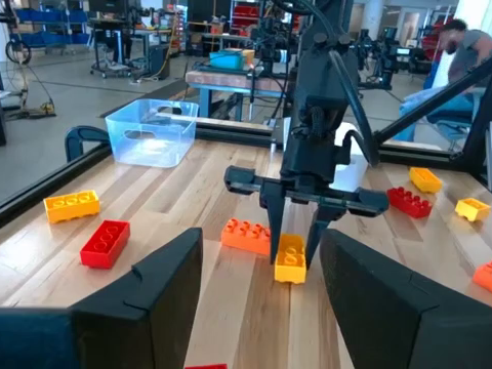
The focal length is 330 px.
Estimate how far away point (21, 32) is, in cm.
416.5
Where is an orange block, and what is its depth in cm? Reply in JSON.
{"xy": [245, 235], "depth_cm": 40.5}
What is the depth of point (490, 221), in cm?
51.4
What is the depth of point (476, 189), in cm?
62.4
